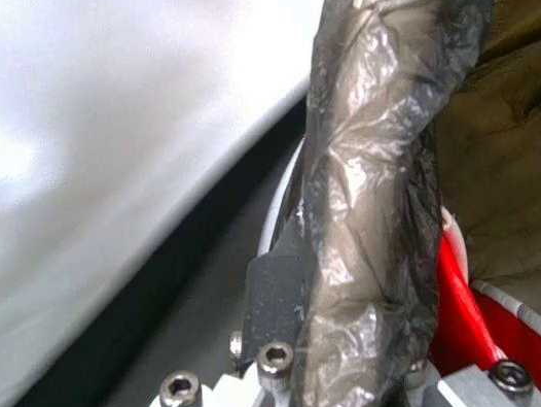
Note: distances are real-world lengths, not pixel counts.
The distance of point (49, 319) from point (113, 336) is about 4.4 centimeters.
The estimated depth of point (144, 296) from the camera is 36.1 centimeters.
The distance between the lens and point (59, 363) is 33.9 centimeters.
The vector from point (144, 296) to point (59, 363) has a length of 6.5 centimeters.
